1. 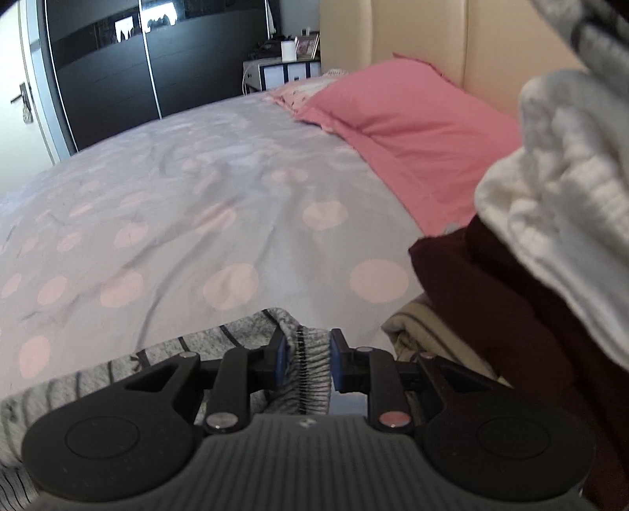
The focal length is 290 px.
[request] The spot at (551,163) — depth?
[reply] 6.9 centimetres
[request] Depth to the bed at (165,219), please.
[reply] 45.3 centimetres
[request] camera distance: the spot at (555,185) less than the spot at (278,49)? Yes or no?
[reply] Yes
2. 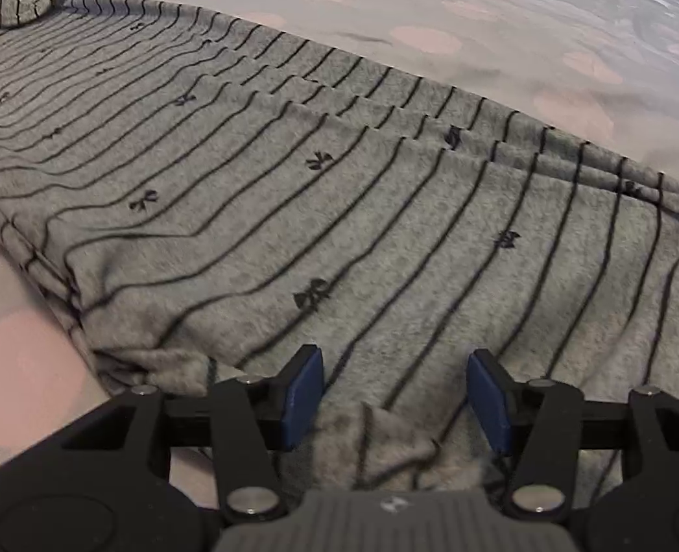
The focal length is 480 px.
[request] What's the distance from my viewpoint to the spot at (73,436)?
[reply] 7.3 centimetres
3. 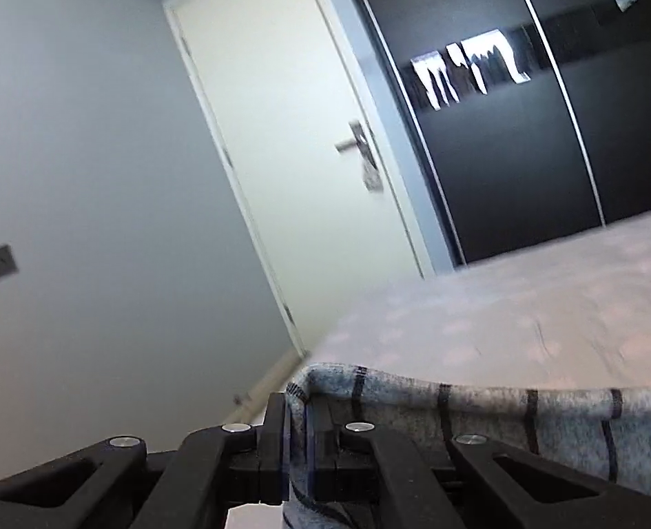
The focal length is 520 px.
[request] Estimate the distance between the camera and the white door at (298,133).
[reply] 249.6 centimetres
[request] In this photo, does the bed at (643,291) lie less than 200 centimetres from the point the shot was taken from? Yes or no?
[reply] Yes
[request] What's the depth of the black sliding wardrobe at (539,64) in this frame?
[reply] 210.4 centimetres
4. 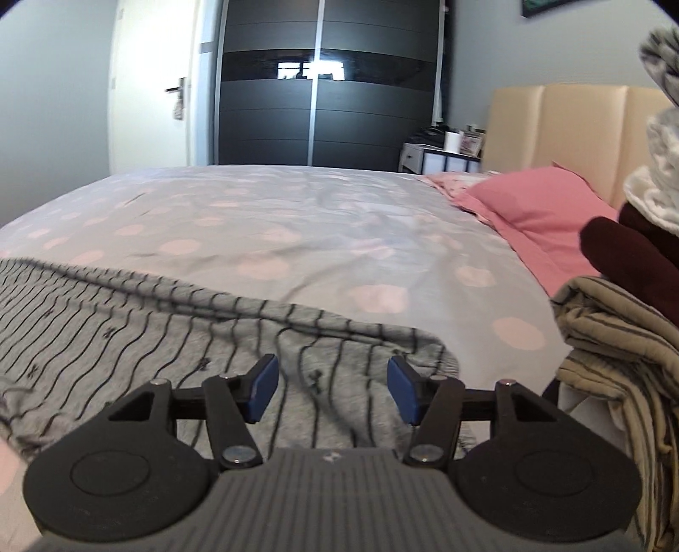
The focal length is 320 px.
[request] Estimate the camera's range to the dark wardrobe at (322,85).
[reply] 191.4 centimetres
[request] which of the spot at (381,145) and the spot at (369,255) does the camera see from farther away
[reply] The spot at (381,145)
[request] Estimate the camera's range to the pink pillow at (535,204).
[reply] 58.9 centimetres
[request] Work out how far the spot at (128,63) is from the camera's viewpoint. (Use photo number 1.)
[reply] 136.7 centimetres
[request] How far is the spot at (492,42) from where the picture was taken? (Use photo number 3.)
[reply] 214.8 centimetres
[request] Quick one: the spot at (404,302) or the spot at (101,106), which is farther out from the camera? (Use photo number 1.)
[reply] The spot at (101,106)
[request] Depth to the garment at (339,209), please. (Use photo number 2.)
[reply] 25.3 centimetres
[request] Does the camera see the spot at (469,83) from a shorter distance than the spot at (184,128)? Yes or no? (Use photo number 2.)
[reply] No
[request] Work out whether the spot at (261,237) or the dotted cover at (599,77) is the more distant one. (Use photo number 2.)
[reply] The dotted cover at (599,77)
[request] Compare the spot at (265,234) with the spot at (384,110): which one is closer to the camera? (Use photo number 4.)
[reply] The spot at (265,234)
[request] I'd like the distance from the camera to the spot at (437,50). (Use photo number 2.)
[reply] 40.5 centimetres
